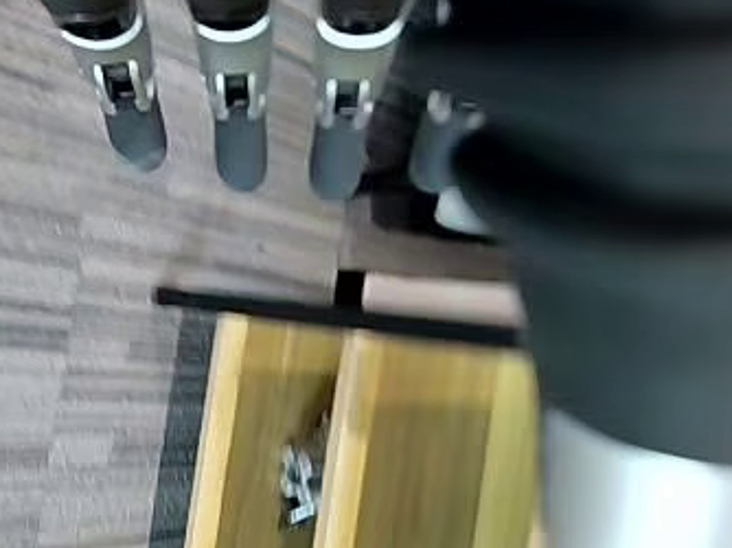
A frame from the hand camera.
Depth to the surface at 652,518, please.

8.4 cm

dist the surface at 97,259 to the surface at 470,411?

39.5 cm

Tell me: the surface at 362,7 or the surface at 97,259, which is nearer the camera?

the surface at 362,7

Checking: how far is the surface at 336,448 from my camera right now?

53.5 cm

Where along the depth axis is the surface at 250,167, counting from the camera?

18.5 cm

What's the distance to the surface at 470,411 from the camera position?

64.2 cm

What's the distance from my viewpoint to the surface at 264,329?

69.4 cm

